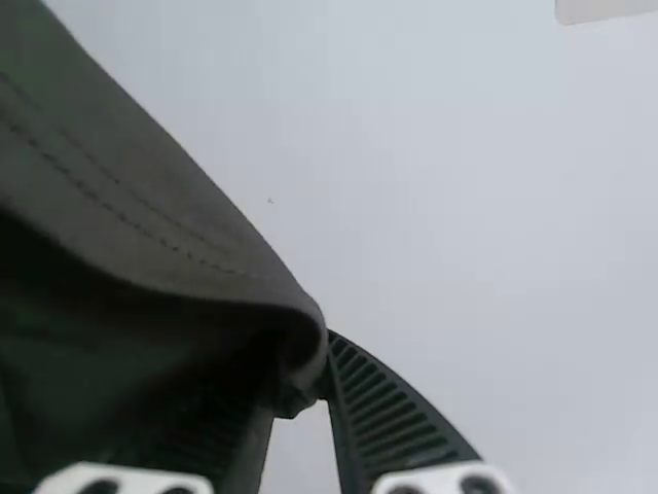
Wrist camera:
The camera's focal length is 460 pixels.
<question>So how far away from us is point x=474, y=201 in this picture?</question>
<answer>Roughly 32.1 centimeters.</answer>
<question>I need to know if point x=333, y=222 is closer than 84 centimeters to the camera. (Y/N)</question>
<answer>Y</answer>
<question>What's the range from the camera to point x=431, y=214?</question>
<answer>Roughly 32.9 centimeters.</answer>
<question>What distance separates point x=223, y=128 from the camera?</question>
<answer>I'd estimate 32.7 centimeters.</answer>
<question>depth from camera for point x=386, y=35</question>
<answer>The depth is 30.3 centimeters.</answer>
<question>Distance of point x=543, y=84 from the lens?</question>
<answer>Close to 29.0 centimeters.</answer>
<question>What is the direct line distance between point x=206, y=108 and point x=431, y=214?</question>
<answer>Roughly 17.3 centimeters in a straight line.</answer>
